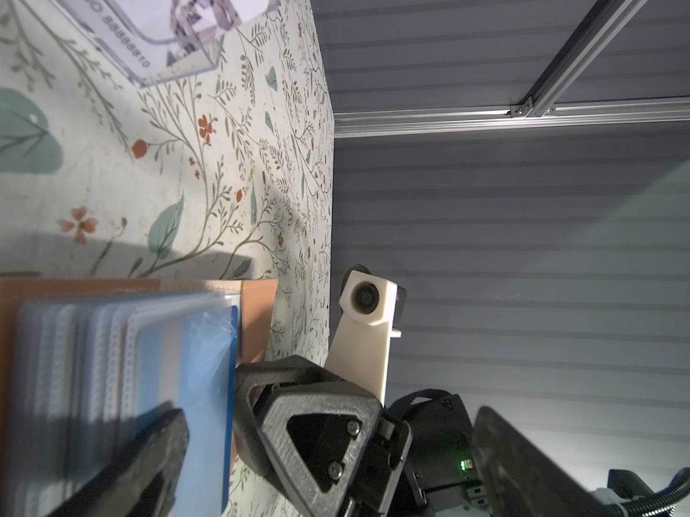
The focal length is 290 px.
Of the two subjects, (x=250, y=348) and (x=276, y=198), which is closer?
(x=250, y=348)

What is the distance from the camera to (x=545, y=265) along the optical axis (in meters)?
0.643

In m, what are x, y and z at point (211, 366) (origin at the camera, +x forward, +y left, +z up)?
(0.114, 0.054, -0.041)

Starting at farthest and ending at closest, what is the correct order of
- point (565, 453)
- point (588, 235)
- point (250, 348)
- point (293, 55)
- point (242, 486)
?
point (588, 235) → point (565, 453) → point (293, 55) → point (242, 486) → point (250, 348)

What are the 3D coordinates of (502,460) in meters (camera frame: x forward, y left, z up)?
(0.080, -0.042, -0.051)

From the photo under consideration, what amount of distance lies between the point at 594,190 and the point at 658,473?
523 mm

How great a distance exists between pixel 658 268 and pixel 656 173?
0.190m

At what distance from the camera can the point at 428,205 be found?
68.1 centimetres

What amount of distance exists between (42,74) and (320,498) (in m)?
0.183

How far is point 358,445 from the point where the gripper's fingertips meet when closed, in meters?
0.081

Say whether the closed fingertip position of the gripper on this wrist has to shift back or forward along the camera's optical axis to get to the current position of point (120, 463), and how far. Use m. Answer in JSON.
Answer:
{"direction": "back", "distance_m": 0.026}

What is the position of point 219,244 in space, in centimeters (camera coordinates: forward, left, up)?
(16.7, 7.5, 0.7)

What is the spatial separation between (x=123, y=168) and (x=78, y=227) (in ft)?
0.087

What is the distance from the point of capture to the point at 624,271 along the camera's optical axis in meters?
0.631

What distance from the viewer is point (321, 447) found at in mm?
156

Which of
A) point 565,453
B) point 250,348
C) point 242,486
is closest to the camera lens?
point 250,348

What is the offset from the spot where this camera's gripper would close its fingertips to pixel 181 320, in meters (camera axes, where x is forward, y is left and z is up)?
(0.003, 0.050, 0.031)

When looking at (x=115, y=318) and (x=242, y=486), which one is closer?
(x=115, y=318)

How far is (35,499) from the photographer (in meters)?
0.063

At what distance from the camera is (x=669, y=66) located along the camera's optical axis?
575 mm

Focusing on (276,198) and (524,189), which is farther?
(524,189)

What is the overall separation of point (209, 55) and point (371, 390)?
7.07 inches

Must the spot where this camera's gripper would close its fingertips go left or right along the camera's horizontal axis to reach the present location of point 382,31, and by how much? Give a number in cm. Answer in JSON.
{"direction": "right", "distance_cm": 6.8}

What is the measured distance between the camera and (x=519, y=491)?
0.246 feet

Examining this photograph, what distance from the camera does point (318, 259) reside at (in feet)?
1.559

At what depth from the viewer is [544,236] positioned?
65.2 cm

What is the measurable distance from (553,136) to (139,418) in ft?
2.803
